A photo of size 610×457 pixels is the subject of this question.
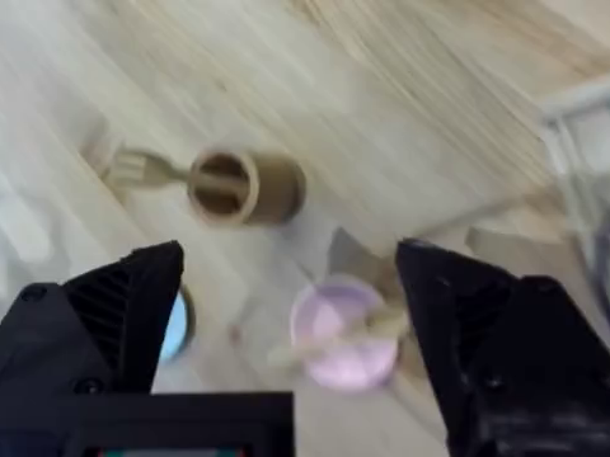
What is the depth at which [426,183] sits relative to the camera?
12.26 inches

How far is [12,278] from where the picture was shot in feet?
1.575

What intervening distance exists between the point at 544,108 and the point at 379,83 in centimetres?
10.3

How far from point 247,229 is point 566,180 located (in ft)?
0.719

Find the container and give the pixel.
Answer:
(244, 188)

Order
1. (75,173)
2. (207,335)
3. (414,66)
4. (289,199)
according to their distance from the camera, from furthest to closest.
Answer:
(75,173) > (207,335) > (289,199) > (414,66)

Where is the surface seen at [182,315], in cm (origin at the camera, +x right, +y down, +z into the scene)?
(-10.2, 7.2, 38.3)

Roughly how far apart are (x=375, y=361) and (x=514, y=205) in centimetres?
13.7

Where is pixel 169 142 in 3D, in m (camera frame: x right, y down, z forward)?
(-0.116, -0.074, 0.393)

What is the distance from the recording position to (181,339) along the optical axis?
383mm

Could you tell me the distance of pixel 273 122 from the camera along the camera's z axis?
1.159 feet

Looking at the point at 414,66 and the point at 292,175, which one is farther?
the point at 292,175

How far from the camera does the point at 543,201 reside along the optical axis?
0.286 metres

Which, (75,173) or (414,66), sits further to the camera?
(75,173)

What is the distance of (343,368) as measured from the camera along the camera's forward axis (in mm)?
334

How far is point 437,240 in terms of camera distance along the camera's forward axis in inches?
12.25

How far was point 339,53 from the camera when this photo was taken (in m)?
0.330

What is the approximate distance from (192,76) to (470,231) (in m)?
0.250
